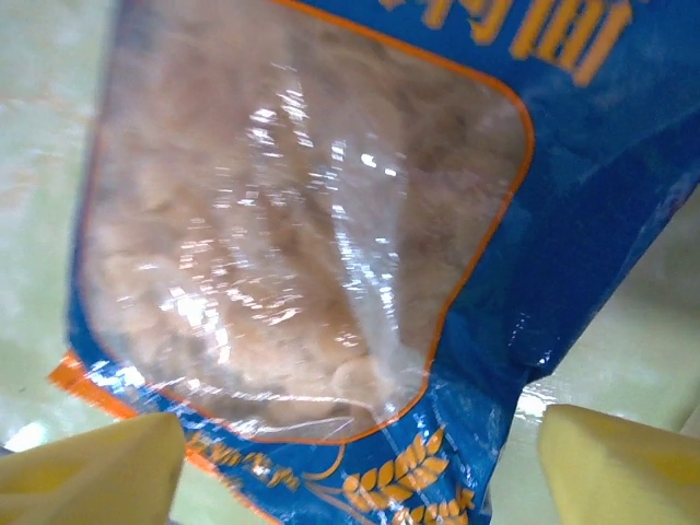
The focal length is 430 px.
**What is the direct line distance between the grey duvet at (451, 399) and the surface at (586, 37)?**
I can't answer that: there isn't a grey duvet in the photo.

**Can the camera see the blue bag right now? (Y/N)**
Y

